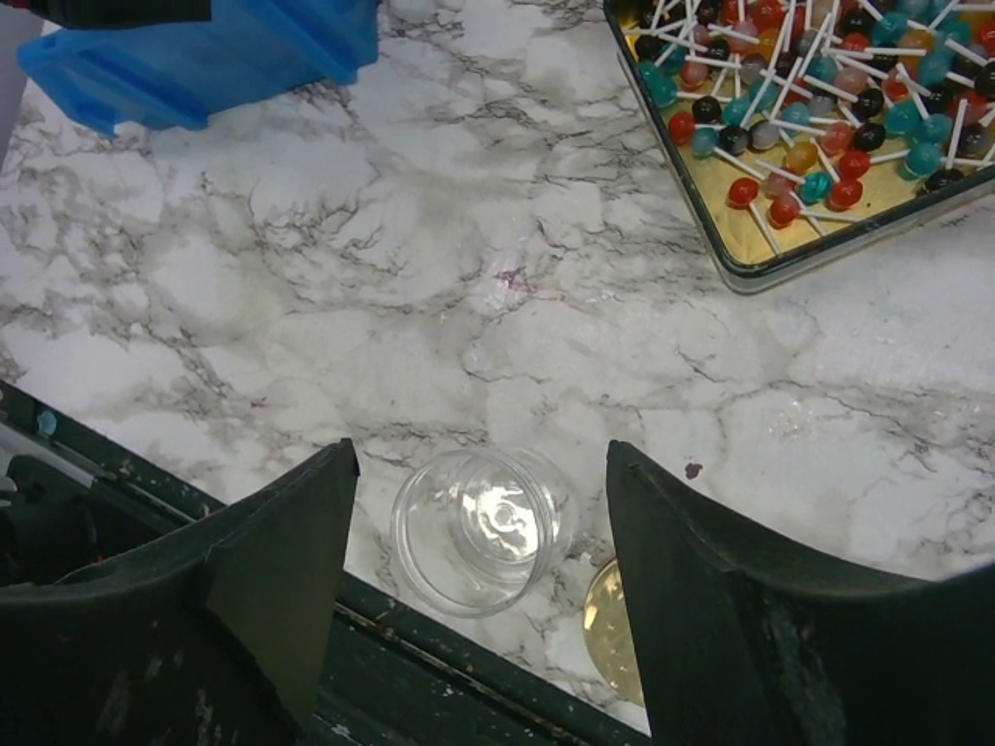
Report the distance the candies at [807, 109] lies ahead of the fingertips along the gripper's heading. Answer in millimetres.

210

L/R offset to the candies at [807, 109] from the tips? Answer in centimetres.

right 15.7

